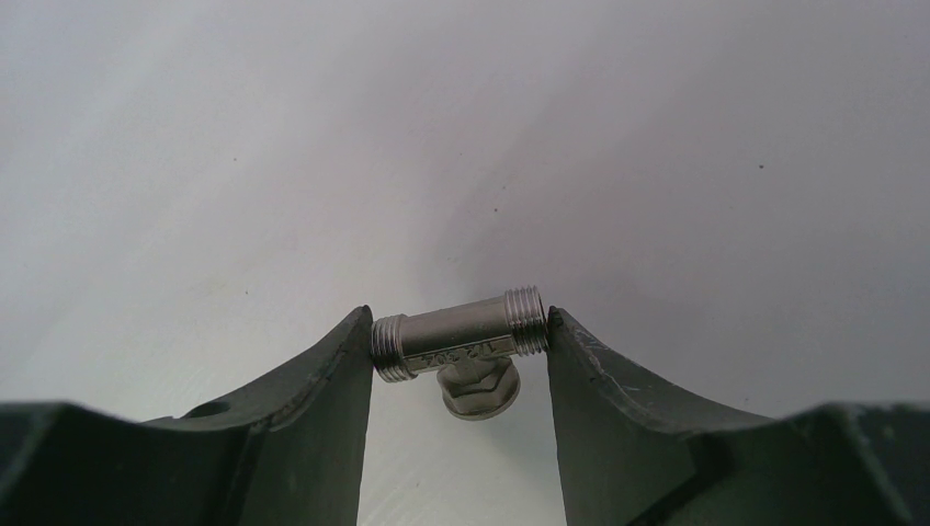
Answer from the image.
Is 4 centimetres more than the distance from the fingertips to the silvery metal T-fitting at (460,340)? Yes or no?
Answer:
Yes.
